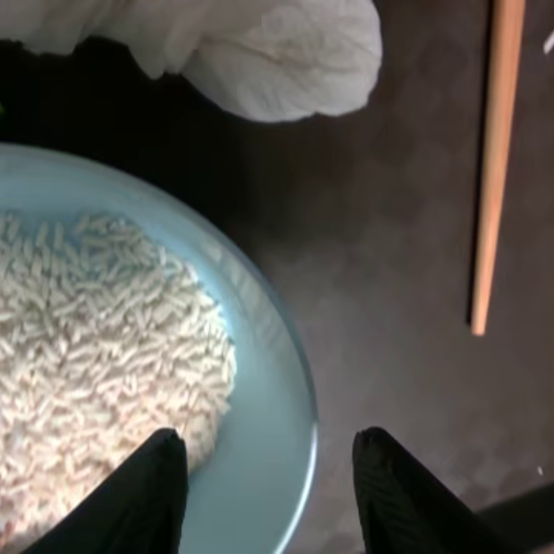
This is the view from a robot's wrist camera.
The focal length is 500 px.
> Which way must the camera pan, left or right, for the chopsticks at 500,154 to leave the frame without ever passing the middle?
left
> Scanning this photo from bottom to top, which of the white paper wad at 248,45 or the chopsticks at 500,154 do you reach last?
the white paper wad
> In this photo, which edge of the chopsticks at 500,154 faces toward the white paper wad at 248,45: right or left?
left
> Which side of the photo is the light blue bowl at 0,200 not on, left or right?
right
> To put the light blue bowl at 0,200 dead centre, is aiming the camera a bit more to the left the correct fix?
yes
